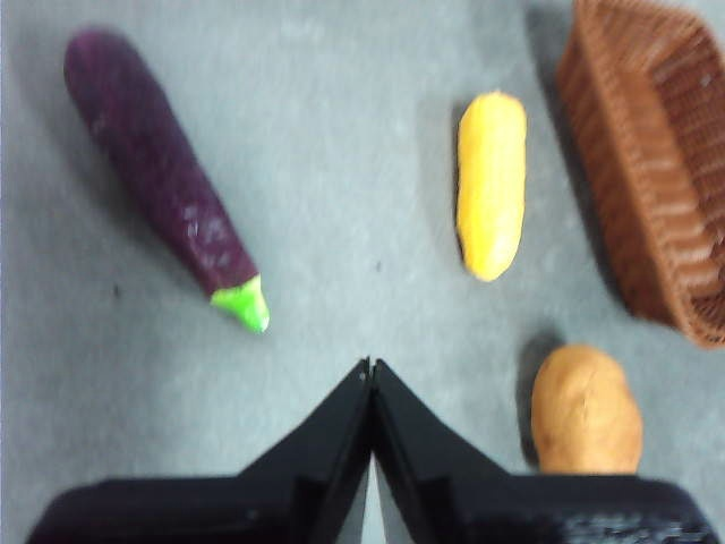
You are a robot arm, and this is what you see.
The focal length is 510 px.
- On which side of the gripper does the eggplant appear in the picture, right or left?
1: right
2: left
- 2
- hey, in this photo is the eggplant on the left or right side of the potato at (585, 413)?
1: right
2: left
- 2
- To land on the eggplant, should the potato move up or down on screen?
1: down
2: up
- 2
